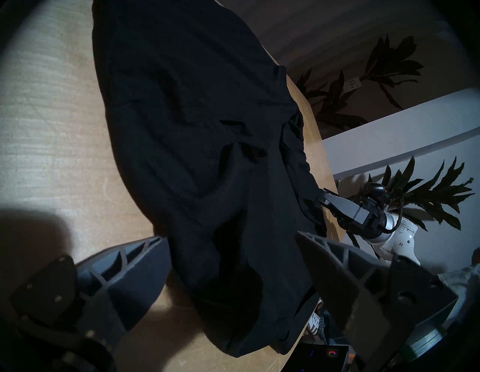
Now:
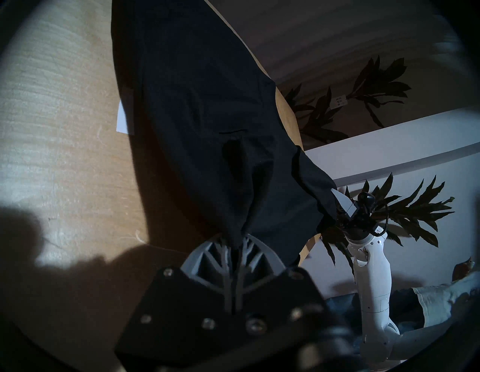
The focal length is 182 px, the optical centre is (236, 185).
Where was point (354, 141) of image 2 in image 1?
[373, 126]
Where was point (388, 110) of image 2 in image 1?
[403, 90]
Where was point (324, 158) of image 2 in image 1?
[342, 146]
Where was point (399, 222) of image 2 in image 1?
[423, 206]
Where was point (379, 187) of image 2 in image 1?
[401, 171]
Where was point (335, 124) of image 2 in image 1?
[351, 108]
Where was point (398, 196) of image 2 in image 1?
[421, 180]
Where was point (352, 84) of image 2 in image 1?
[364, 65]
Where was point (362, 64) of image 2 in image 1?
[372, 44]
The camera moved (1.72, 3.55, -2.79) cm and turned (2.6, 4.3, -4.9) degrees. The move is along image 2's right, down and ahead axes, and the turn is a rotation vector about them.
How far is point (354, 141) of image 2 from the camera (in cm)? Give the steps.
In image 1: (373, 126)
Lens distortion: too large to triangulate
Depth by eye ≈ 96.4 cm
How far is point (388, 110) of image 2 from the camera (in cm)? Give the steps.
In image 1: (403, 90)
Lens distortion: too large to triangulate
Depth by eye ≈ 115.6 cm
